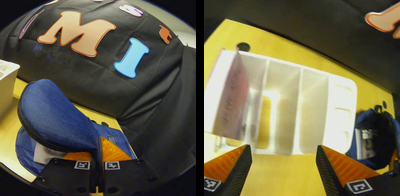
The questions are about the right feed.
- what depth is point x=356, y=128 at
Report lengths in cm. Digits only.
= 56.0
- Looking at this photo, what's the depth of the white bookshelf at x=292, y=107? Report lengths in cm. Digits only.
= 34.3
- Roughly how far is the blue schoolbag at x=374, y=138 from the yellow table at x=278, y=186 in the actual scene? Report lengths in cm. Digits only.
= 47.2
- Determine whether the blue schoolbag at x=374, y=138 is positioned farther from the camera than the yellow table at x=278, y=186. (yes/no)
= yes
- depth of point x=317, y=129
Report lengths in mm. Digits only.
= 373
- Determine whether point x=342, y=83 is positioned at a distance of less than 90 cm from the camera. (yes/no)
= yes
